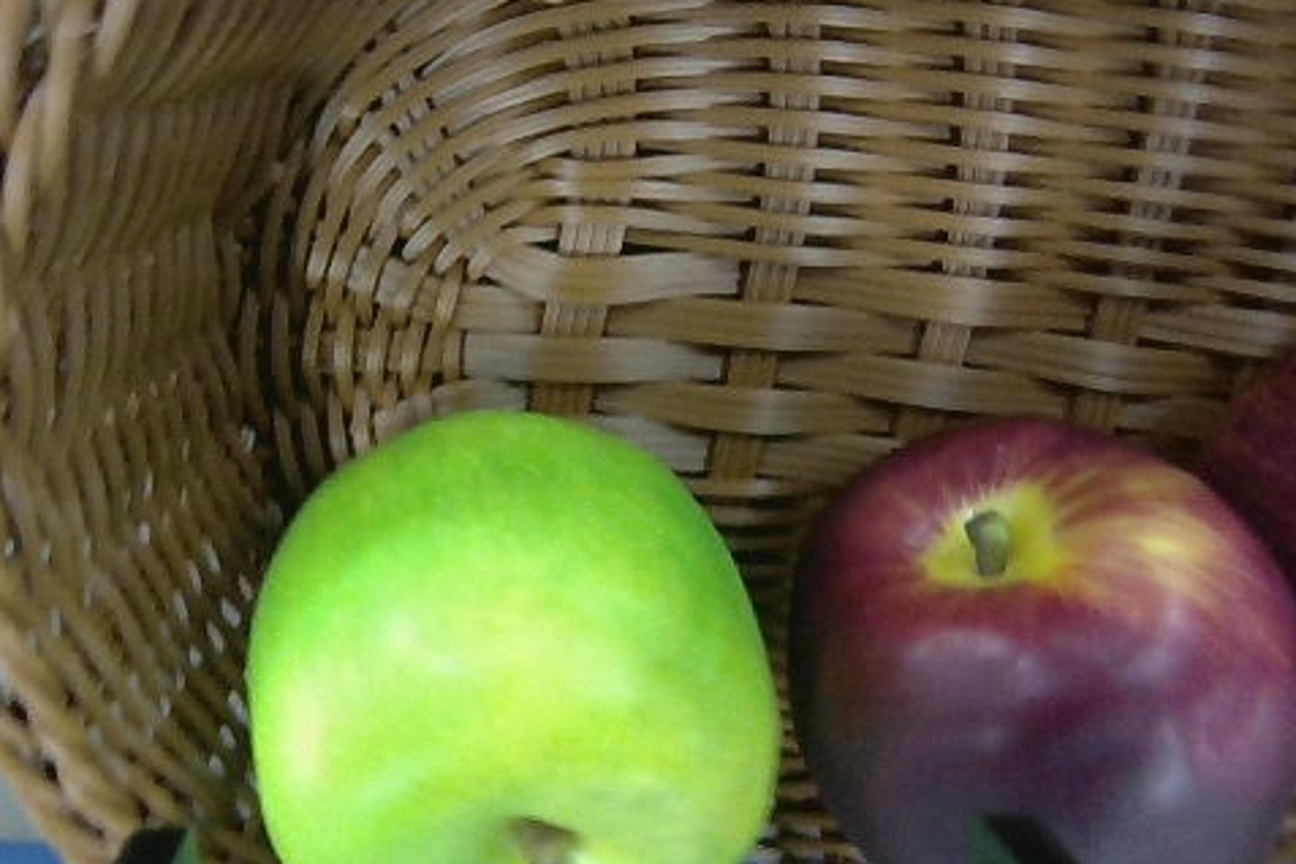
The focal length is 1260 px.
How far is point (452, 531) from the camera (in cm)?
17.7
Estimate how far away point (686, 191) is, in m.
0.22
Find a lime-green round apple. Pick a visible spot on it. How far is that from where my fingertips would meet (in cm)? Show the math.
Where the fingertips would meet: at (573, 851), depth ≈ 16.0 cm
Lime-green round apple: at (514, 696), depth ≈ 17.0 cm
Forward = object depth − fingertip depth = 17.0 − 16.0 = 1.0 cm
Right of the fingertips ≈ -0.7 cm
Down from the fingertips ≈ -1.7 cm
Distance = √(forward² + right² + down²) = √(1.0² + (-0.7)² + (-1.7)²) = 2.1 cm
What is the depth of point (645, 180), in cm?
21.6
